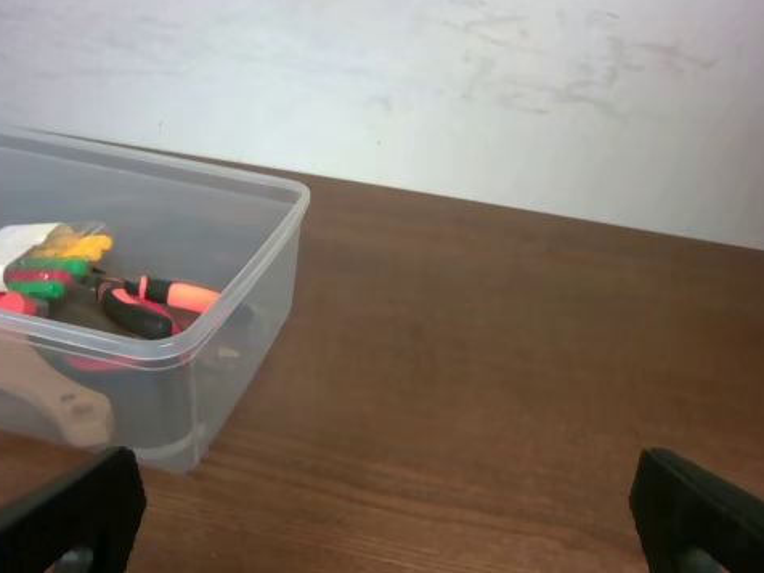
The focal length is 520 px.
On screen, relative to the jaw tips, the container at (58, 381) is higher.
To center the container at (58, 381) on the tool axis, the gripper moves 5.9 inches left and 2.7 inches down.
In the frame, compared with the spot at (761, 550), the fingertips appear higher.
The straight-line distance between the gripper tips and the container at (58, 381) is 8.1 inches.
